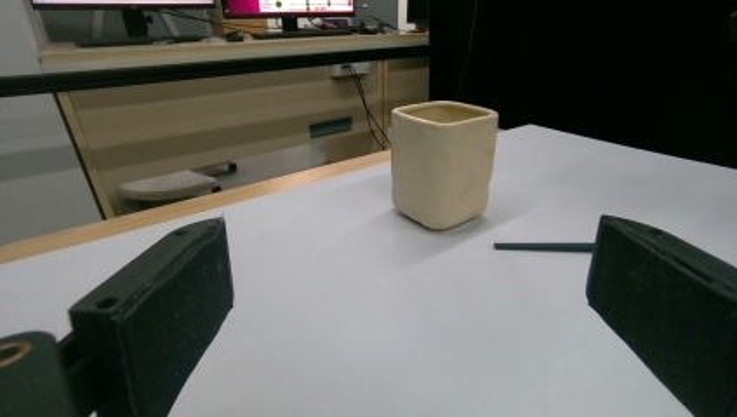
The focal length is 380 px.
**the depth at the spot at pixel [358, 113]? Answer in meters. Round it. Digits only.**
1.72

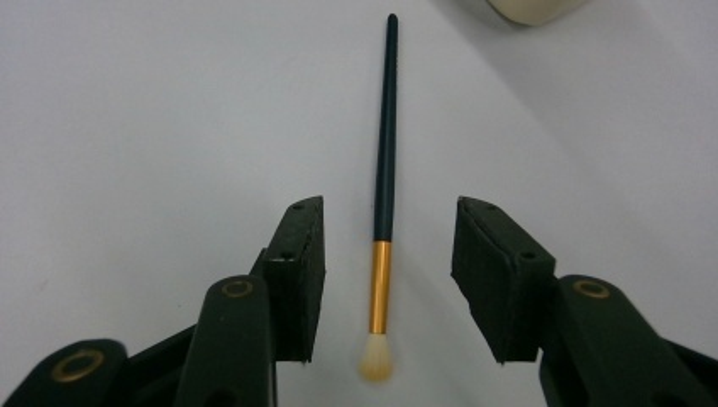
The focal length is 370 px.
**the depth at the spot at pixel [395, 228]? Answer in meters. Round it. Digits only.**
0.15

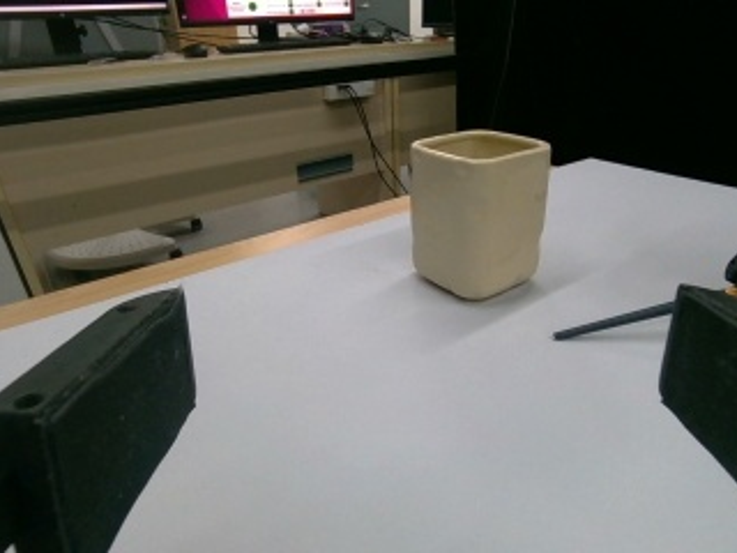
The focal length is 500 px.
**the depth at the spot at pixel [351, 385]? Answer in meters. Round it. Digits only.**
0.29

